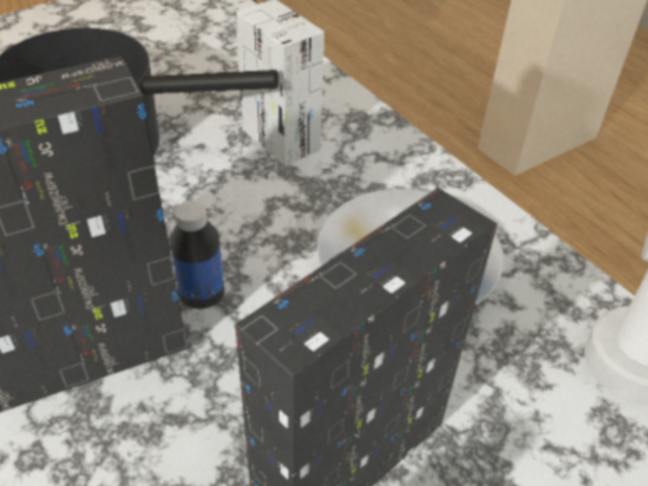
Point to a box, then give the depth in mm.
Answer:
(299, 76), 866 mm

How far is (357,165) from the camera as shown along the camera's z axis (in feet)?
3.109

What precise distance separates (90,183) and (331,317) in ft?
0.764

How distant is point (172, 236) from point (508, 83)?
1.743 m

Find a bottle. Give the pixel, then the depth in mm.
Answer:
(197, 256), 710 mm

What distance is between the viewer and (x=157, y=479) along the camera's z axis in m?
0.621

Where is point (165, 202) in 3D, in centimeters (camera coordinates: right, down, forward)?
(-19.6, -4.9, 88.5)

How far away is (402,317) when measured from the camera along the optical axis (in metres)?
0.466

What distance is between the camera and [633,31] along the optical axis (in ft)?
7.390

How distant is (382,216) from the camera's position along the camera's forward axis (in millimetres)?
864

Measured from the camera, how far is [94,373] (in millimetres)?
685

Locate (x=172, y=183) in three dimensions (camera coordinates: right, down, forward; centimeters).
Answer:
(-19.3, -7.5, 91.2)

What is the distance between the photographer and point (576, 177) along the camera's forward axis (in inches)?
93.54

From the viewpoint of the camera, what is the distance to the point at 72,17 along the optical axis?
1216 millimetres
